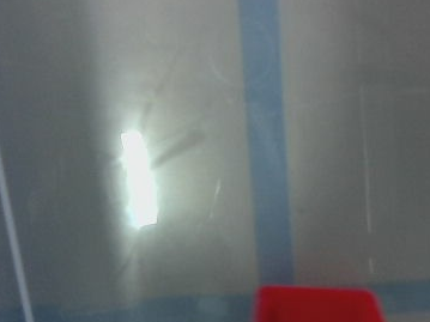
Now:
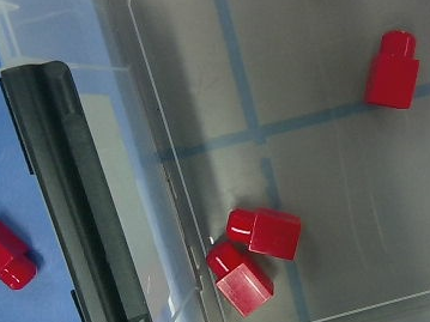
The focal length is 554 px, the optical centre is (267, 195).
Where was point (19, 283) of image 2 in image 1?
out of view
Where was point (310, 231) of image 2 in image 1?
out of view
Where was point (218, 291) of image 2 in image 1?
out of view
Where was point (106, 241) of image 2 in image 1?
out of view
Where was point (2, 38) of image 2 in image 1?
out of view
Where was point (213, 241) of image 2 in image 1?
out of view
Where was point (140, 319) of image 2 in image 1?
out of view
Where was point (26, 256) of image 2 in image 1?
out of view
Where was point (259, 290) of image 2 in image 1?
out of view
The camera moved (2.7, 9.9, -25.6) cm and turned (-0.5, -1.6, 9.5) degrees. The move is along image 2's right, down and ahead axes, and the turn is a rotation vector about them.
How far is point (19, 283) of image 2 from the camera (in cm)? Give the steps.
Match in image 1: out of view, so can't triangulate
Depth ≈ 45.5 cm
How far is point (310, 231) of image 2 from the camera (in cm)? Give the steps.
Match in image 1: out of view, so can't triangulate
Depth ≈ 46.7 cm
